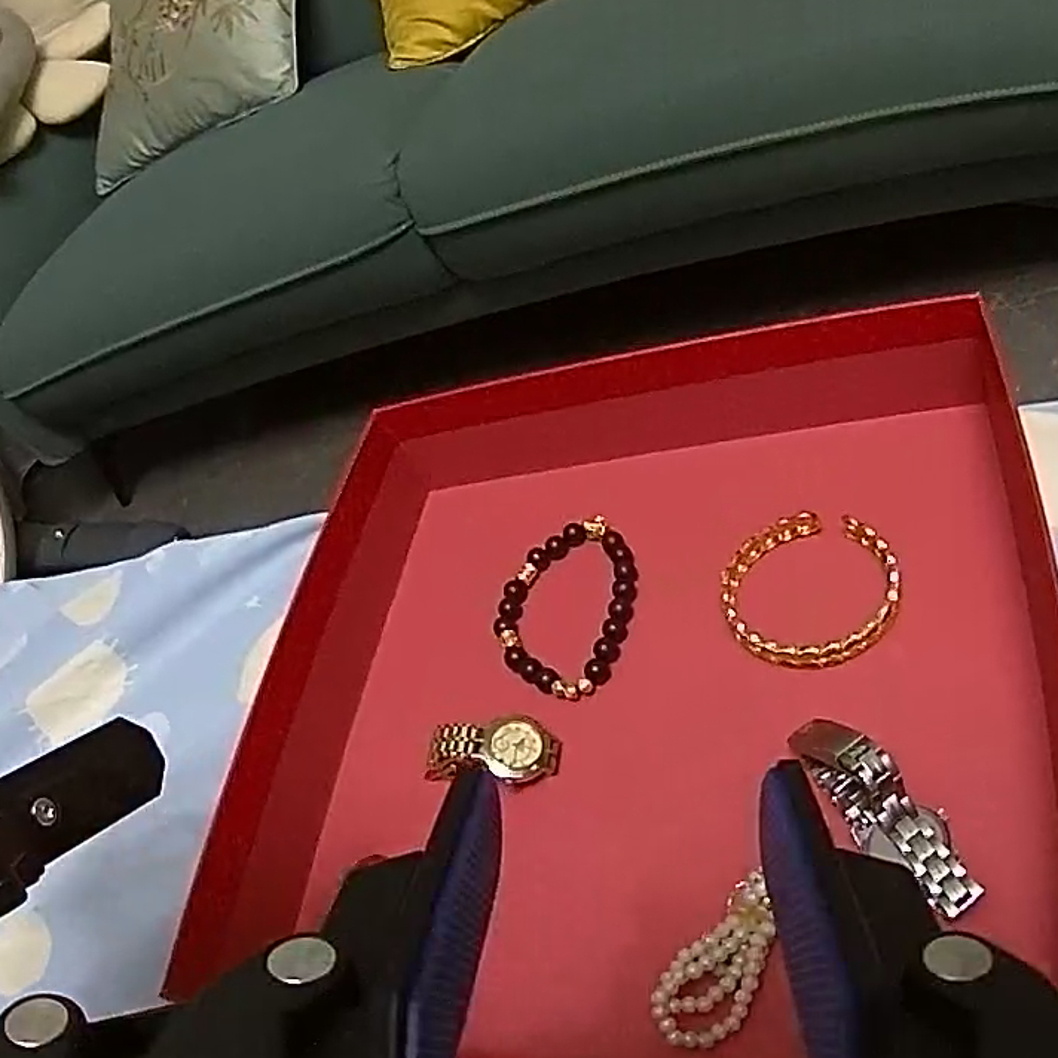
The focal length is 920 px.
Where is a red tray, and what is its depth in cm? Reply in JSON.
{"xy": [883, 416], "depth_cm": 32.9}
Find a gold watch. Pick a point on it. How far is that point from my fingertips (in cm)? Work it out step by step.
Where the fingertips would meet: pixel (631, 799), depth: about 12.9 cm
Gold watch: pixel (519, 752), depth: about 27.8 cm
Ahead = object depth - fingertip depth = 27.8 - 12.9 = 14.9 cm
Right of the fingertips: about -3.4 cm
Down from the fingertips: about 2.7 cm
Distance = sqrt(ahead^2 + right^2 + down^2) = sqrt(14.9^2 + (-3.4)^2 + 2.7^2) = 15.5 cm
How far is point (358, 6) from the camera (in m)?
1.10
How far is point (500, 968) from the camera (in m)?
0.24
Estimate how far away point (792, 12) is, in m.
0.71
